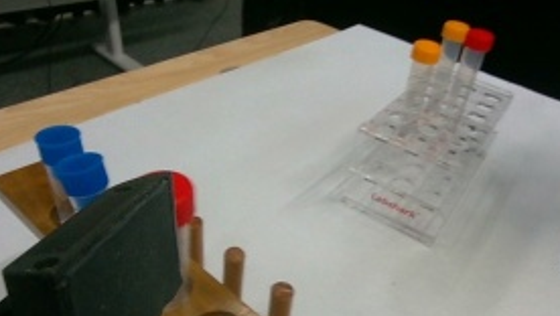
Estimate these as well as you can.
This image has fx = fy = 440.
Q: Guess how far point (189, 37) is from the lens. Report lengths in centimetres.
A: 221.3 cm or so.
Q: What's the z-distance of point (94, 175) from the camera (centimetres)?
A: The depth is 16.9 cm.
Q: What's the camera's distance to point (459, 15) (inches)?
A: 40.4 in or so.
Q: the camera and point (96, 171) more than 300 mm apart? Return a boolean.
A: false
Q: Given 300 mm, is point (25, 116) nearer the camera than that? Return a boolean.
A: false
